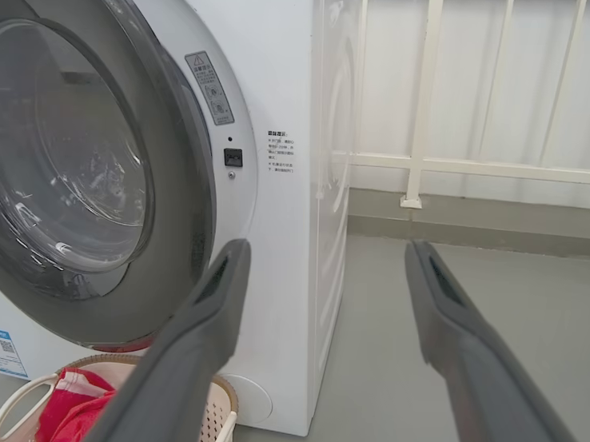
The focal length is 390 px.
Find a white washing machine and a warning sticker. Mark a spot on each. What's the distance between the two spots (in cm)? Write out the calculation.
White washing machine: at (114, 34), depth ~ 34.5 cm
Warning sticker: at (200, 66), depth ~ 43.6 cm
Difference across the image ~ 5.1 cm
Depth difference = 43.6 - 34.5 = 9.1 cm
Distance = sqrt(difference across the image**2 + depth difference**2) = sqrt(5.1**2 + 9.1**2) = 10.4 cm
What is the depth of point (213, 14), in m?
0.396
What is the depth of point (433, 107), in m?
1.263
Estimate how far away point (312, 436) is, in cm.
61.4
